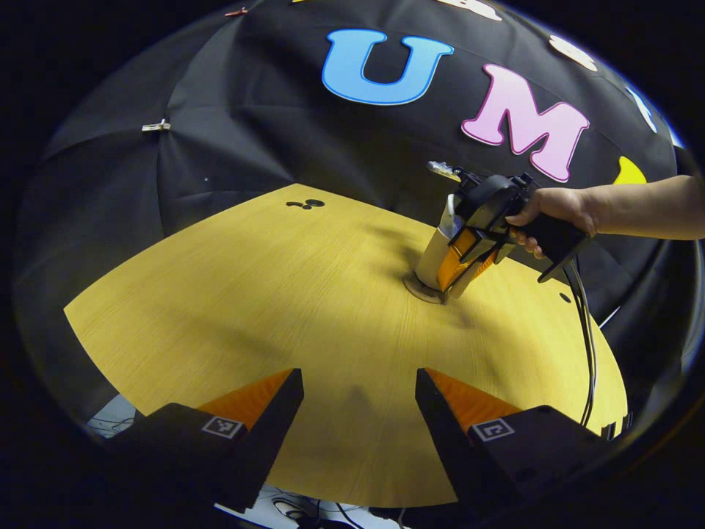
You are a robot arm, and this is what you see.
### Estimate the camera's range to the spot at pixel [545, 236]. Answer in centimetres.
20.9 cm

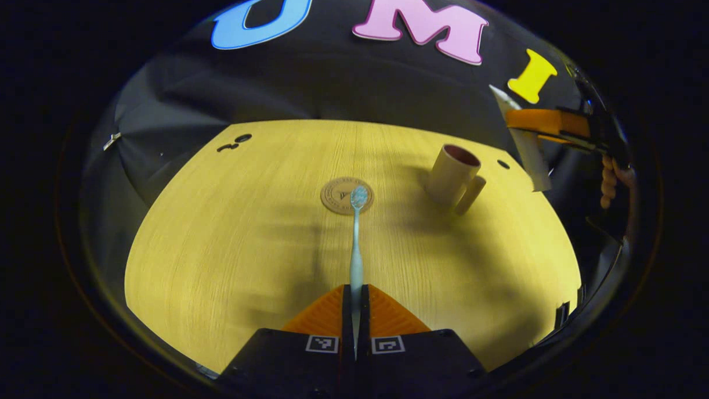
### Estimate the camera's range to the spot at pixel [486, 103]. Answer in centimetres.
40.1 cm

